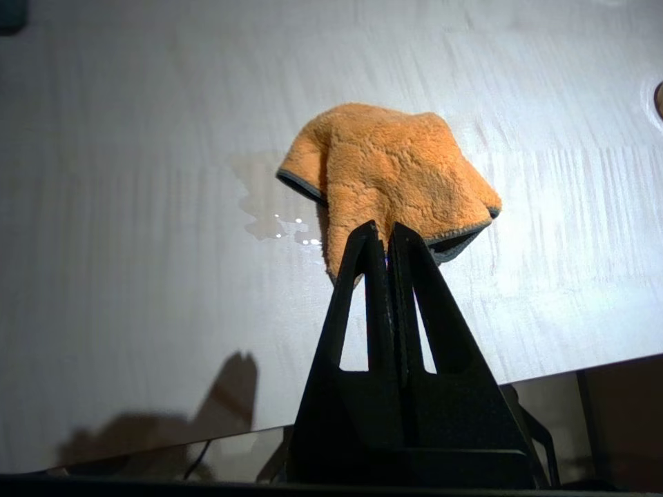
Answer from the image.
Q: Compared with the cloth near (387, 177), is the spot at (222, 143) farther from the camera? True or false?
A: True
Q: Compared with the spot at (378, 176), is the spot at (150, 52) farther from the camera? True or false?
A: True
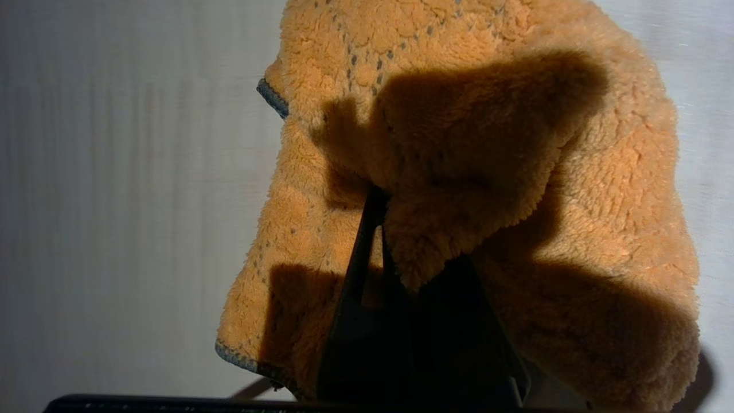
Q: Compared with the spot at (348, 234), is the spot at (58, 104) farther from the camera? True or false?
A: True
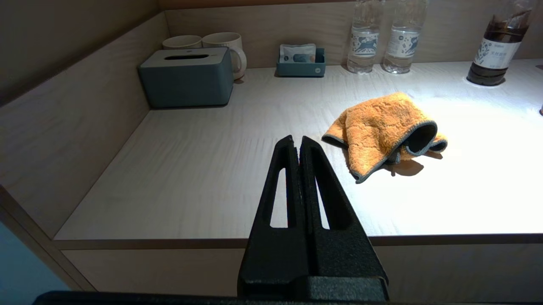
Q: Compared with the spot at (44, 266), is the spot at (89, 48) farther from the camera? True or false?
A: True
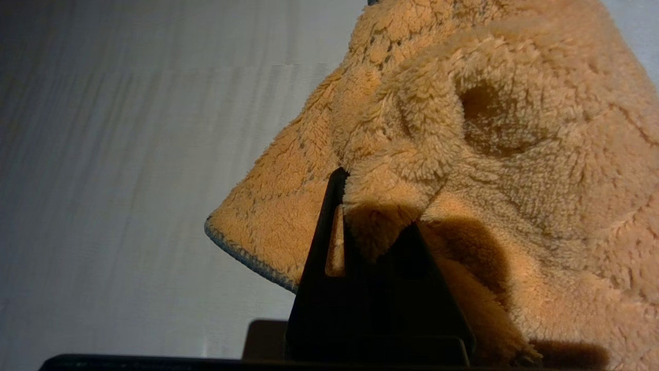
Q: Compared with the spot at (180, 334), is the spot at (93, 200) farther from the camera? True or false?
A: True
